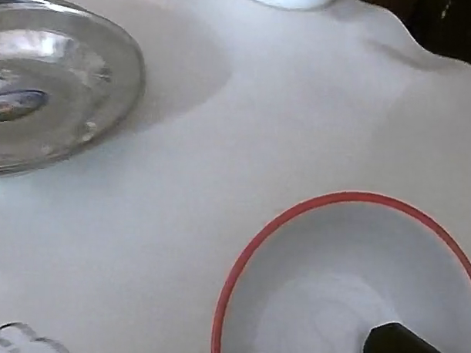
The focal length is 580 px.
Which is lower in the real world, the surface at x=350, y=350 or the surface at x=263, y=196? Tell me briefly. It's the surface at x=263, y=196.
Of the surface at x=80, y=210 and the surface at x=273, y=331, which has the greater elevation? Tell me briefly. It's the surface at x=273, y=331.
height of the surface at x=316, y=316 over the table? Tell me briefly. It's 93 mm up.
